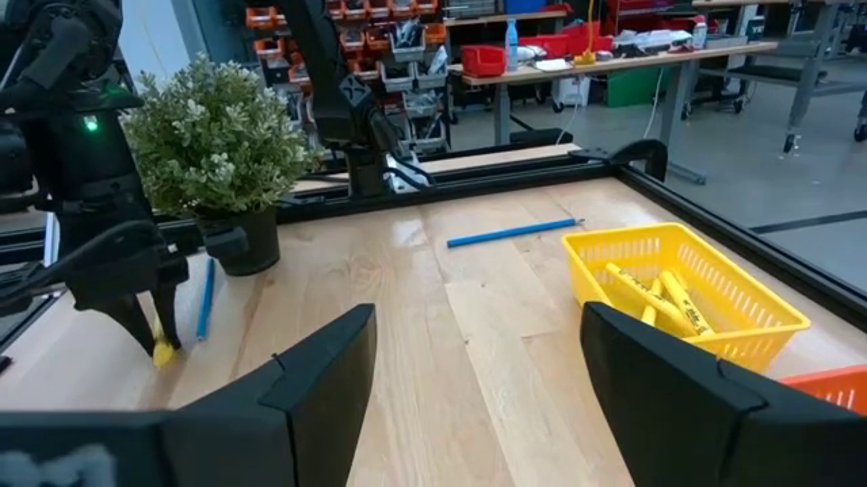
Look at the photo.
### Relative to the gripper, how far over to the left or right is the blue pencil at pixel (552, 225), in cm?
13.0 cm right

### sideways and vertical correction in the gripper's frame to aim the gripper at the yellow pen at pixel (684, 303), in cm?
18.3 cm right, then 10.6 cm down

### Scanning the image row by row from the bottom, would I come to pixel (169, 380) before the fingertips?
yes

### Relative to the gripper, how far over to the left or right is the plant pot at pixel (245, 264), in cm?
22.3 cm left

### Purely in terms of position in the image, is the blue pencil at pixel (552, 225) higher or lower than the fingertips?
higher

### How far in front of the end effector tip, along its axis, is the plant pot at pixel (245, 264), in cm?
~34.8 cm

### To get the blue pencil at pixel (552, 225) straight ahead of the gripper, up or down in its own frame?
down

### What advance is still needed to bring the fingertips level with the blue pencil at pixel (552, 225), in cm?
~41.2 cm

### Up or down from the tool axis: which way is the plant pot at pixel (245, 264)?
down

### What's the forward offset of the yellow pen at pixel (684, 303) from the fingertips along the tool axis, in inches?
~8.1 in

